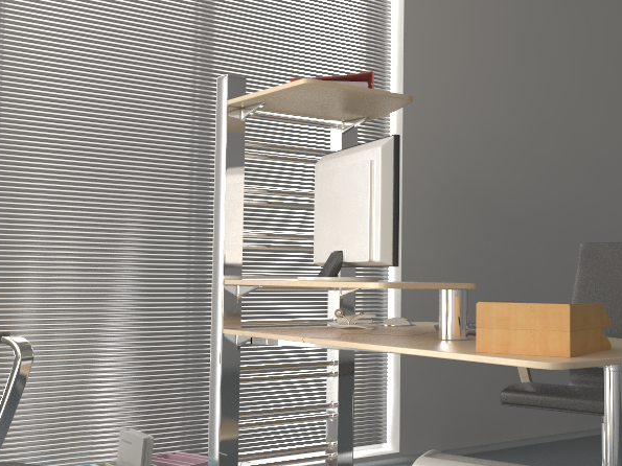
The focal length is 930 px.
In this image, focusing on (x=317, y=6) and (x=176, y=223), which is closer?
(x=176, y=223)

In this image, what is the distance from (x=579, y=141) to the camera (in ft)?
17.6

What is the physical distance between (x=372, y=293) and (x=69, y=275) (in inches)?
59.7

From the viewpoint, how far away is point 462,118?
15.9 feet

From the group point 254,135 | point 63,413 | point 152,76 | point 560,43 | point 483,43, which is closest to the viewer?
point 63,413

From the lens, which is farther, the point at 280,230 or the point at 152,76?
the point at 280,230

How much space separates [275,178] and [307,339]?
175 cm

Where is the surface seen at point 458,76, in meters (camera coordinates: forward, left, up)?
(4.83, -0.78, 0.82)

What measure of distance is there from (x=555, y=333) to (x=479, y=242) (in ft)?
9.48

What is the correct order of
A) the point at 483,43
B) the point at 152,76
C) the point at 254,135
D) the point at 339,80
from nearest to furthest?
1. the point at 339,80
2. the point at 152,76
3. the point at 254,135
4. the point at 483,43

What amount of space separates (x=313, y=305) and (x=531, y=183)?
1.58 m

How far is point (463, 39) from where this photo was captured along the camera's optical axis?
4865 millimetres

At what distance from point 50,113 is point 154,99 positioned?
0.44m

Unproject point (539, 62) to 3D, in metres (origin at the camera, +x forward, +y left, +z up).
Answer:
(5.20, -1.31, 0.98)

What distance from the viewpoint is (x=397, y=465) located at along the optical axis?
447 centimetres

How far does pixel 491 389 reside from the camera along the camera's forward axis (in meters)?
4.90

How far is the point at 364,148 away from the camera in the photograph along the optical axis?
8.97 feet

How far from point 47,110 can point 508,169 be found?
2.51 meters

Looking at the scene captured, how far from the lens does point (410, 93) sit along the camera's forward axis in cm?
464

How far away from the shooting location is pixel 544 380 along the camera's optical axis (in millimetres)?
5135

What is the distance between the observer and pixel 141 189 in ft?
12.7

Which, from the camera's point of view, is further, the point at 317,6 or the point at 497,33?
the point at 497,33

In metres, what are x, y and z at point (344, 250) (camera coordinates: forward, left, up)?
(2.78, -0.10, -0.05)
